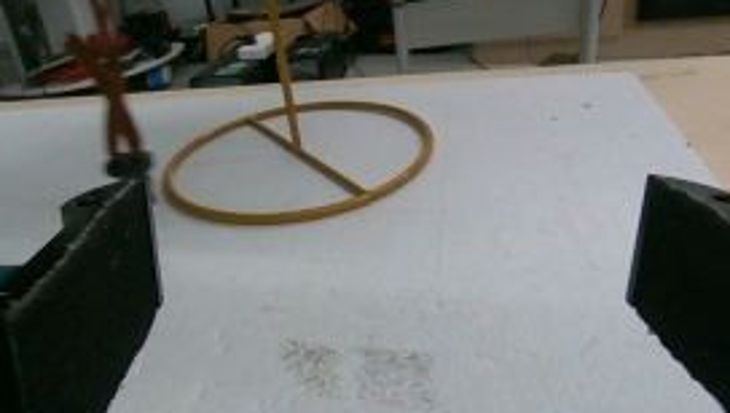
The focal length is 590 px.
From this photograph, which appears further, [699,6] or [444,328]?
[699,6]

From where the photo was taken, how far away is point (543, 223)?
0.256 m

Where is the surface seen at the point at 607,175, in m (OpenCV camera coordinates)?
(0.117, -0.015, 0.288)

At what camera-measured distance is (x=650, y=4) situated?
247.3 cm

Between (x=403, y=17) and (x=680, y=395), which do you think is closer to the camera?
(x=680, y=395)

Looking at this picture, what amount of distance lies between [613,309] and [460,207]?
8.8 centimetres

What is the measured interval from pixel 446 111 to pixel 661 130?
12.6 centimetres

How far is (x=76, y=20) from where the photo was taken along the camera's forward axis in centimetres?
283.2

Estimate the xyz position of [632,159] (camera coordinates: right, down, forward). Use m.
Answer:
(0.134, -0.024, 0.300)

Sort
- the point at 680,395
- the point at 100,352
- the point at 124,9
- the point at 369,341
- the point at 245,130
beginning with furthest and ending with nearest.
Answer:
the point at 124,9 → the point at 245,130 → the point at 369,341 → the point at 680,395 → the point at 100,352

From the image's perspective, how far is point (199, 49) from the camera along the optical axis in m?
3.210

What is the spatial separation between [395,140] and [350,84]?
12.9 centimetres

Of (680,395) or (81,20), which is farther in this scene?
(81,20)

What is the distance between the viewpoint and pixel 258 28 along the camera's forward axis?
2618 mm

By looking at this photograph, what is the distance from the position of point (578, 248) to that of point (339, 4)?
2.861 meters

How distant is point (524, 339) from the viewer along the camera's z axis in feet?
0.645

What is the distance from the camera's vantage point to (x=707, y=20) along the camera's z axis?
2.449 m

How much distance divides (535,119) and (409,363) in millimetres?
214

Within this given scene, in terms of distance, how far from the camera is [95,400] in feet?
0.251

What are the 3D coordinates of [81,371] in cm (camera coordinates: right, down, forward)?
(-3.6, 2.1, 7.3)

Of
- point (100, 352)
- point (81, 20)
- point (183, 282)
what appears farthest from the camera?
point (81, 20)

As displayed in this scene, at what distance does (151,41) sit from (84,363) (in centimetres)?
334.7

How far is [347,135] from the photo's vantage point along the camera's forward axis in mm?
369
